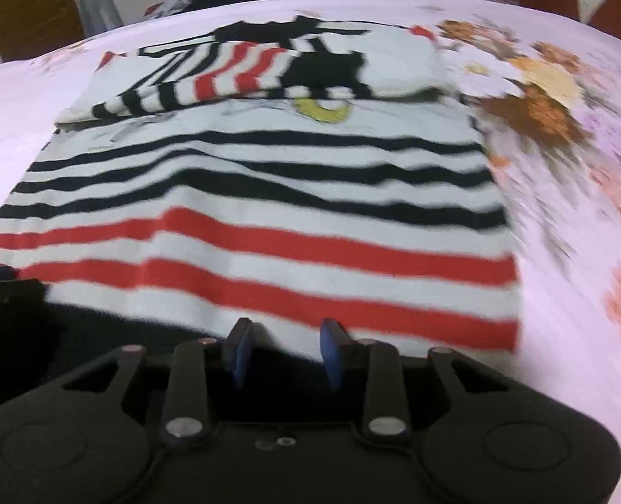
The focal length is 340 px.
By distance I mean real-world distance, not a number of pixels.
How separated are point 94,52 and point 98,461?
0.719 metres

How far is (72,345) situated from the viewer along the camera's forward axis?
15.9cm

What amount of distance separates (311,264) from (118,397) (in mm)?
134

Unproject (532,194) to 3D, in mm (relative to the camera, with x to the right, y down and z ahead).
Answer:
(164, -42, 214)

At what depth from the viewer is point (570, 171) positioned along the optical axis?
0.228 m

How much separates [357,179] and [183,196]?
11.2cm

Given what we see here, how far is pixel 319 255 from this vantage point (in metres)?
0.188

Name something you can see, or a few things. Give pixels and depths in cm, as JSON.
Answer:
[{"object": "bedsheet", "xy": [573, 192], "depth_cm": 21.4}]

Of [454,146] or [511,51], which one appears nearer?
[454,146]

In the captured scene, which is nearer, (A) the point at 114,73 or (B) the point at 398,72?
(B) the point at 398,72

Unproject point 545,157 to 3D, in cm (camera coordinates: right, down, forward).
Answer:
(20.3, -8.0, 23.9)

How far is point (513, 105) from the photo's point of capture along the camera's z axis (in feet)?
0.935

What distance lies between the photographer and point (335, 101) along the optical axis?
28.3cm

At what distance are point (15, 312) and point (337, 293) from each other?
0.188 metres

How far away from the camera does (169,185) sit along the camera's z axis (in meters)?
0.217

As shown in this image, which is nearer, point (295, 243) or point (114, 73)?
point (295, 243)

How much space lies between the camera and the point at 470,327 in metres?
0.158

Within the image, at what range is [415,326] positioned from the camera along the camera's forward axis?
6.35 inches
